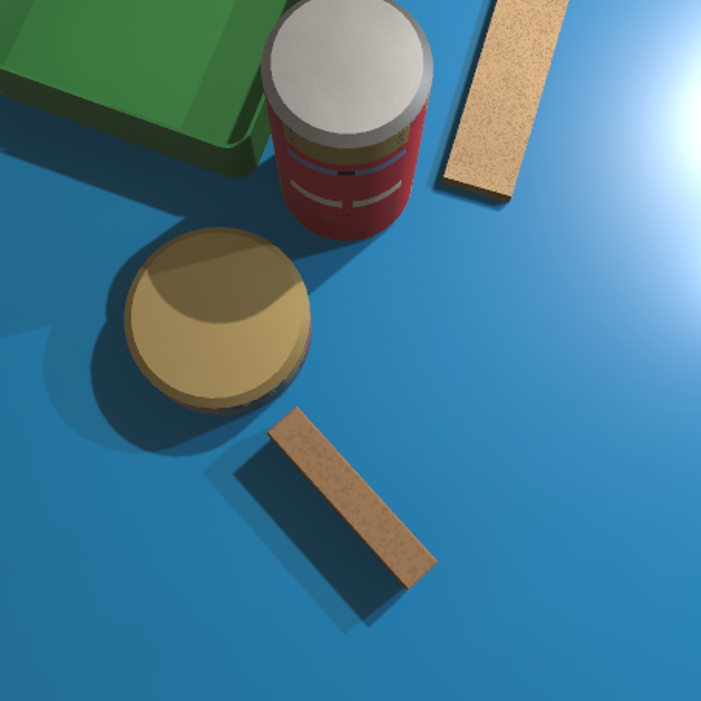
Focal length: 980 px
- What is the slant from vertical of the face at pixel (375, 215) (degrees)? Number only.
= 0
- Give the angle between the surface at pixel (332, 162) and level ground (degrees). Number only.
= 90
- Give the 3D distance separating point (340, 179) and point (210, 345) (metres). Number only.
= 0.097
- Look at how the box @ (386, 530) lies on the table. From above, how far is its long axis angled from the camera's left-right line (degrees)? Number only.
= 48
